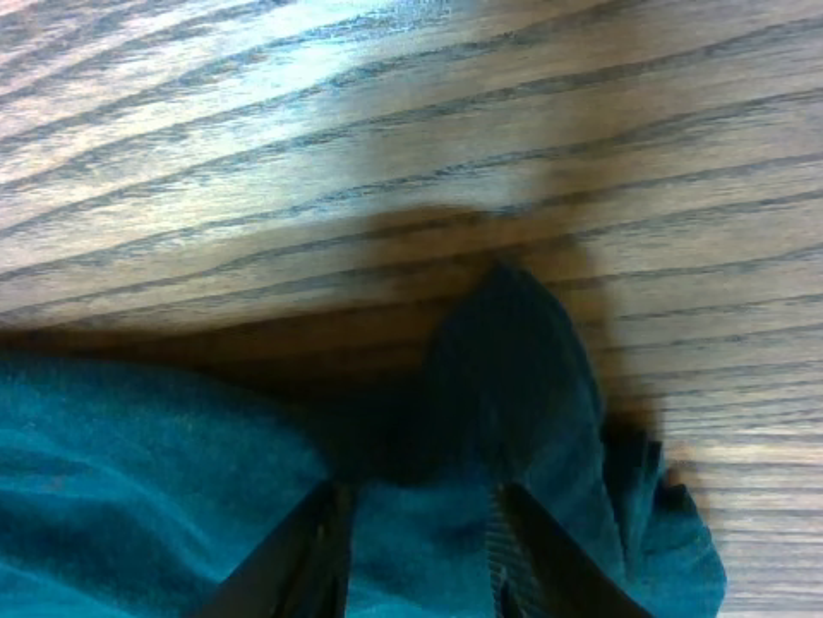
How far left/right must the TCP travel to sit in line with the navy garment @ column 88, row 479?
Roughly 0.087 meters to the left for the navy garment @ column 88, row 479.
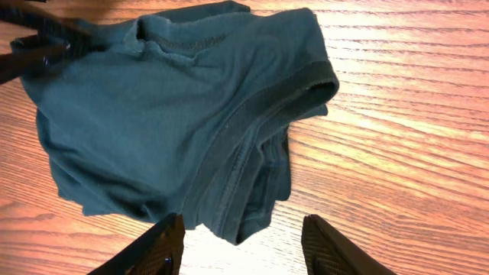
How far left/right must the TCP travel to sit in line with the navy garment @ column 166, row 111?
Roughly 0.057 meters to the left for the navy garment @ column 166, row 111.
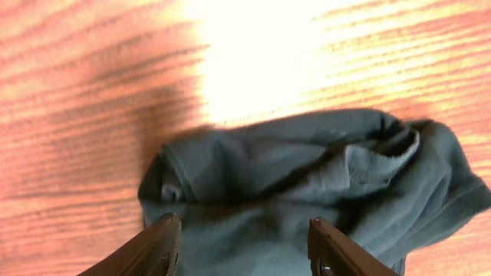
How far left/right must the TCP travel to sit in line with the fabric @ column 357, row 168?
Roughly 0.071 meters to the right for the fabric @ column 357, row 168.
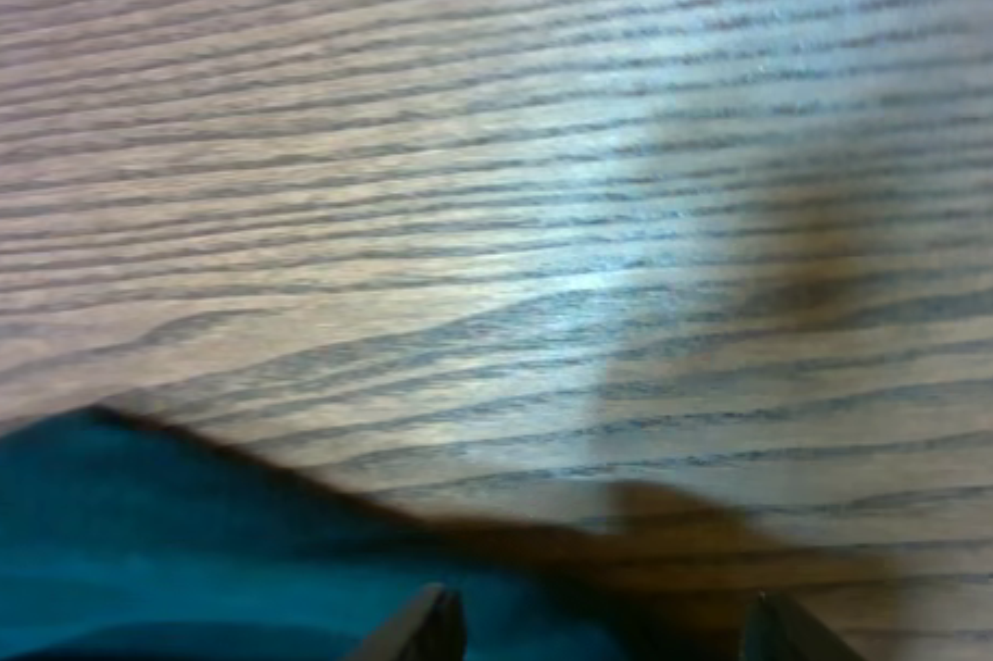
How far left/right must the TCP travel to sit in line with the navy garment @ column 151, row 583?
Roughly 0.106 meters to the left for the navy garment @ column 151, row 583.
